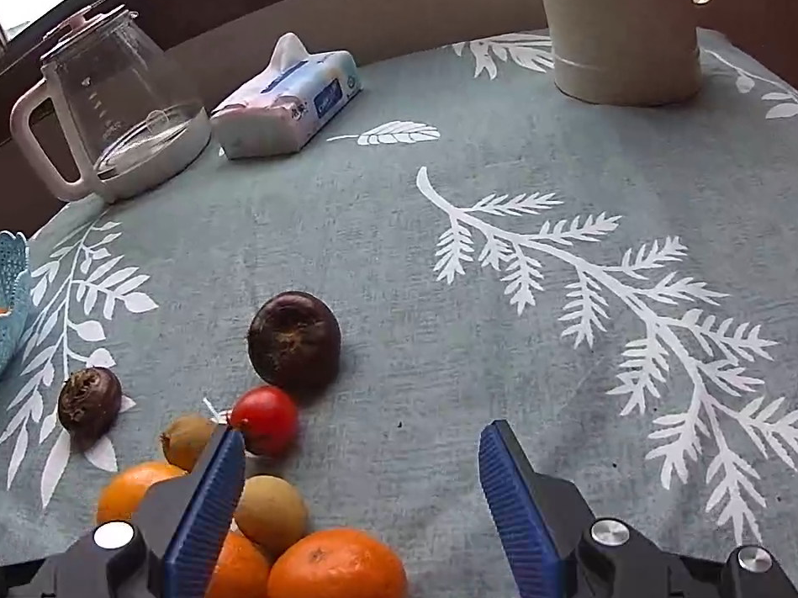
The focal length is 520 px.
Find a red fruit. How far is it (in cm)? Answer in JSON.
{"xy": [266, 415], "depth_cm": 19.4}
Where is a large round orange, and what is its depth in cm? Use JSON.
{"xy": [340, 585], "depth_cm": 12.2}
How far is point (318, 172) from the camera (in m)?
0.366
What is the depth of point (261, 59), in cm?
62.3
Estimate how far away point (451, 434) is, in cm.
18.2
